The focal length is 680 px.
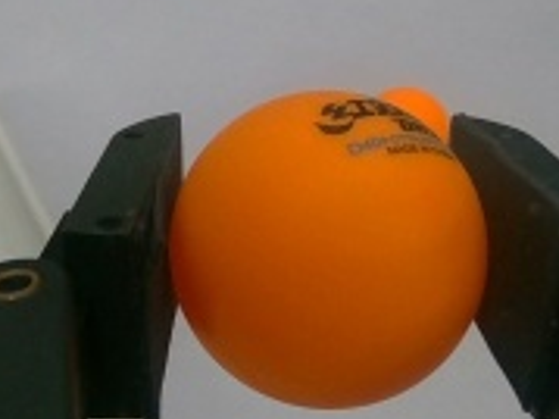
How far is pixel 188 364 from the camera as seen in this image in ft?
0.801

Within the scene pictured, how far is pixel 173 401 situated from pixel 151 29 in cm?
19.1

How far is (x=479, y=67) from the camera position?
35.8 cm

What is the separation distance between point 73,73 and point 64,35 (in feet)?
0.089

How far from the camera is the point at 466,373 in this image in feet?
0.852

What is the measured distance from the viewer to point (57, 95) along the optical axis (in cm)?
30.7

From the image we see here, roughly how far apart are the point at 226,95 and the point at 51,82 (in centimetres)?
8.2

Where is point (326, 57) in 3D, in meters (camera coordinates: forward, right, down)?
(0.345, 0.024, -0.078)

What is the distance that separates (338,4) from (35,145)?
182 mm

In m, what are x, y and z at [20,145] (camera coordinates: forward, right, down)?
(0.289, -0.113, -0.028)

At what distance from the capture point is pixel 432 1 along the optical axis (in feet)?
1.261

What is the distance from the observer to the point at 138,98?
1.021 ft

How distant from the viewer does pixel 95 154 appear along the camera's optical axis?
0.291 metres

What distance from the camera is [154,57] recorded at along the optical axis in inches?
12.92

